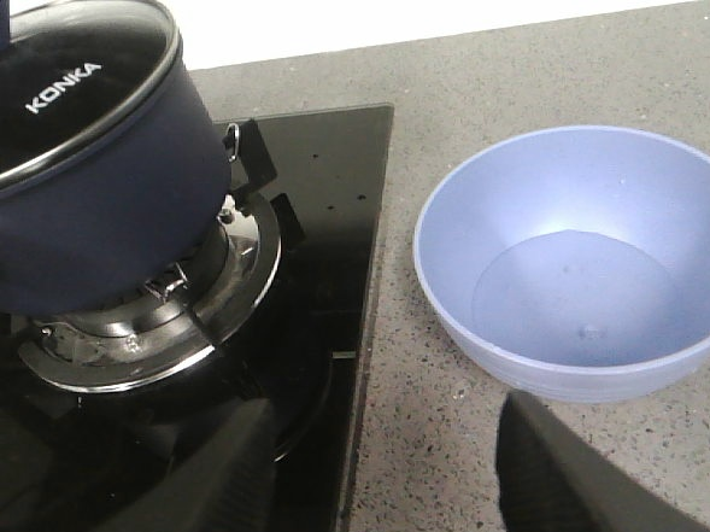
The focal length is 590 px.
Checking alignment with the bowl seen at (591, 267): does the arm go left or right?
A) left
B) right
B
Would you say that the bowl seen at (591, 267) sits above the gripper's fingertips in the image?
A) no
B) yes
B
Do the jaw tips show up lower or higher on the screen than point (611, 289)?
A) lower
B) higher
A
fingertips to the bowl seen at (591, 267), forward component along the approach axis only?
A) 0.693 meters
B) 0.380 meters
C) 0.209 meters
C
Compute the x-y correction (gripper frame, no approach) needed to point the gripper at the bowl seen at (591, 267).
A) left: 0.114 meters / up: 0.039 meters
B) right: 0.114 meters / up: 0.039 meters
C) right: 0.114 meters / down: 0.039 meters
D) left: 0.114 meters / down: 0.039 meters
C
